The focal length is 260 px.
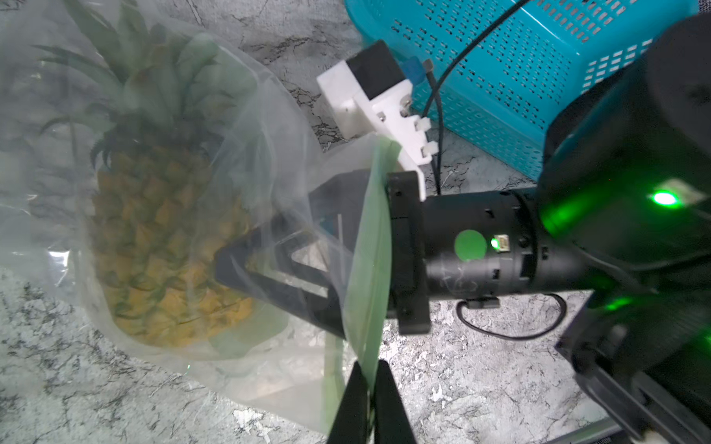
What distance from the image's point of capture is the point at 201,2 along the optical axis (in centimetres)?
25.5

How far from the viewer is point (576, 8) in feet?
1.040

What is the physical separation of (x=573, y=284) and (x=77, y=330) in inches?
14.01

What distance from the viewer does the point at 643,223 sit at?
7.3 cm

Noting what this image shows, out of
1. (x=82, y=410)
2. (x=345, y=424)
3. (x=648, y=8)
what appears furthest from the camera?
(x=648, y=8)

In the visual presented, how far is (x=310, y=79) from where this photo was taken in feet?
0.910

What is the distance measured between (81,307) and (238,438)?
173 millimetres

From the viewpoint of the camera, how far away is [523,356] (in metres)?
0.332

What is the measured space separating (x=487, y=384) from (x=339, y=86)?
1.163ft

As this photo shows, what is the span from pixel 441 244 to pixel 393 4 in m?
0.292

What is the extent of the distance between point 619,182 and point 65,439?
0.388 metres

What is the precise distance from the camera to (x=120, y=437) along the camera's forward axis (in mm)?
232

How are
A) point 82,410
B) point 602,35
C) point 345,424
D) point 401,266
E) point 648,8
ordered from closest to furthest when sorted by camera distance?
point 345,424, point 401,266, point 82,410, point 648,8, point 602,35

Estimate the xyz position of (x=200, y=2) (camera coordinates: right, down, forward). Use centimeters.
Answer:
(-14.4, -19.2, 25.4)

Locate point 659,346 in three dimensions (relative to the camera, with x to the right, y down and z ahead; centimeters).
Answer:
(11.9, 4.6, 9.8)

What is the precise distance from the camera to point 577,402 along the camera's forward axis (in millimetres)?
352

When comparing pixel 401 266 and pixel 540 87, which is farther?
pixel 540 87

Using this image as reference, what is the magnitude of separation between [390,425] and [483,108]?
9.44 inches

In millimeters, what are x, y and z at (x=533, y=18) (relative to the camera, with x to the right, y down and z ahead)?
(235, -252, 339)

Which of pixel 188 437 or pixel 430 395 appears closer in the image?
pixel 188 437

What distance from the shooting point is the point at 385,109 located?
0.148 metres

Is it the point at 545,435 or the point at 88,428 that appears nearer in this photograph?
the point at 88,428

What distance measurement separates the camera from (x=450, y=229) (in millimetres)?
123
